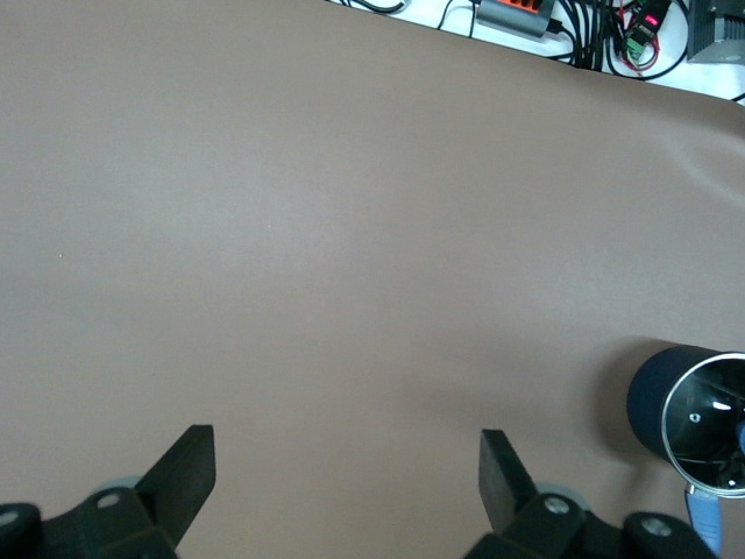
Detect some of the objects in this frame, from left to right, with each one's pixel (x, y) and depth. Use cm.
1. dark blue cup: [686, 404], 59.3 cm
2. blue plastic handle: [703, 508], 53.6 cm

